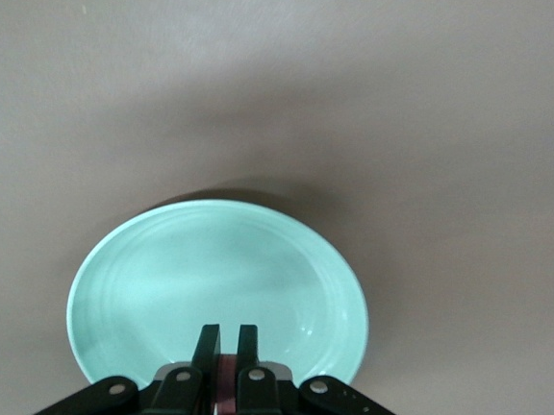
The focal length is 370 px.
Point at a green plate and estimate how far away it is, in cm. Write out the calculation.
Position in the image: (188, 264)
Edge pixels: (70, 295), (361, 289)
Span in pixels = sqrt((361 - 70)^2 + (295 - 289)^2) = 291 px
True span: about 18.2 cm
Depth = focal length * true span / span in pixels = 370 * 18.2 / 291 = 23.1 cm
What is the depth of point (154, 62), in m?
0.210
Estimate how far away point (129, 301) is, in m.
0.256
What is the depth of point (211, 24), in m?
0.203
